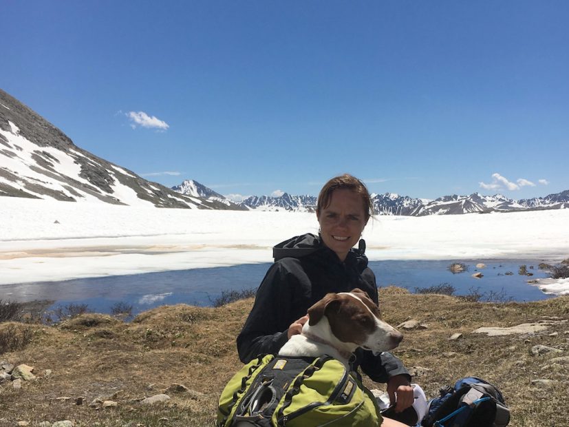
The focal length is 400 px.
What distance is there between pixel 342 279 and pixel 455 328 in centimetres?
837

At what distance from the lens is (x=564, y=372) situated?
5.33 m

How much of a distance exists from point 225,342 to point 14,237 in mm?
30025

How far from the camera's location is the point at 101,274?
20.5m

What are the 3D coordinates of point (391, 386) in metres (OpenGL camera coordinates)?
(0.82, -1.33, -3.01)

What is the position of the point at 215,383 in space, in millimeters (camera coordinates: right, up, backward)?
(-1431, -3523, -8230)

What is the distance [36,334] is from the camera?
10999 mm

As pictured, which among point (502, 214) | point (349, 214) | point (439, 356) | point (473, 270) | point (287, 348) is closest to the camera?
point (287, 348)

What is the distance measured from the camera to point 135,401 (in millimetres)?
6475

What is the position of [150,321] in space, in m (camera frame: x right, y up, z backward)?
(-4.09, -3.32, -12.24)

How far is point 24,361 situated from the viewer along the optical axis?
364 inches

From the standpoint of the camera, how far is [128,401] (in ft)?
21.2

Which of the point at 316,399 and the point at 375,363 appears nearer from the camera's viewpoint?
the point at 316,399

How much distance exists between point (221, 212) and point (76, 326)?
158ft

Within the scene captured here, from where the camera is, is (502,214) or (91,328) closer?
(91,328)

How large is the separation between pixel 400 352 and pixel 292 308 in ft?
22.0

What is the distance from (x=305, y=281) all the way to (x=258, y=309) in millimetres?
414

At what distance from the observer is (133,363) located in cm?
925

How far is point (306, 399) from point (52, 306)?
15.6m

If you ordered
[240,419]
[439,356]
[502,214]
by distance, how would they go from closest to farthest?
[240,419] < [439,356] < [502,214]

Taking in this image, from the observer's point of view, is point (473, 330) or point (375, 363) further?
point (473, 330)

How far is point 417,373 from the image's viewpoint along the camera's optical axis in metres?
6.93

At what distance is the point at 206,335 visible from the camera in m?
11.4
